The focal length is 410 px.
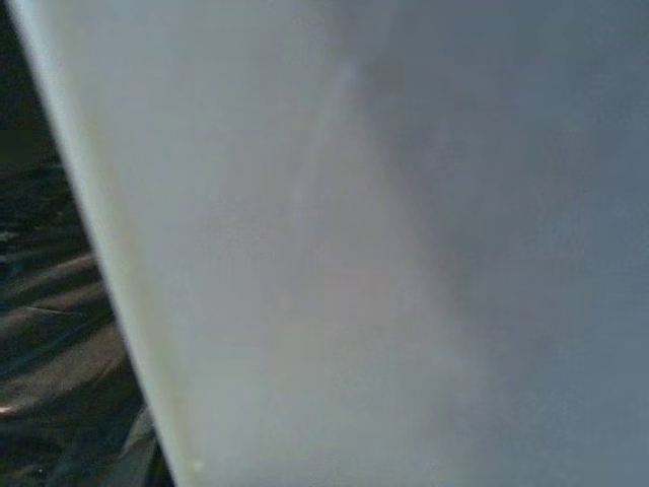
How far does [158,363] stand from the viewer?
0.421 ft

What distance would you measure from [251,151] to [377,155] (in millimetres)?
40

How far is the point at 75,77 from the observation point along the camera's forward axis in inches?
5.09

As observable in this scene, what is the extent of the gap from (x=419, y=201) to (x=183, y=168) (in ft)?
0.247

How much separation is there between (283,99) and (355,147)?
0.027m

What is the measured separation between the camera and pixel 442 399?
12.7 centimetres

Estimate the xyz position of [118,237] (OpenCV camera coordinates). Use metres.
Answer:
(-0.066, 0.000, 0.131)

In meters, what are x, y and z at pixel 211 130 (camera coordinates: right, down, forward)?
(-0.036, -0.034, 0.129)

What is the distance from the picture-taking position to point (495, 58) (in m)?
0.130

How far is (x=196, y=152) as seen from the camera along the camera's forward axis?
0.424ft

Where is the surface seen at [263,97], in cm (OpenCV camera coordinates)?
(-2.0, -4.4, 12.9)

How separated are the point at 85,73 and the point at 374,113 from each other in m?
0.092

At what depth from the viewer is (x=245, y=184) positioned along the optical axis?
0.423 feet

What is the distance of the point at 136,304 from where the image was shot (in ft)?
0.428

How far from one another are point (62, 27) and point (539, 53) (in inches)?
5.98

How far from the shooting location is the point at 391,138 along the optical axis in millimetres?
129

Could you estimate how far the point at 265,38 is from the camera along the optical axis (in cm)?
12.9
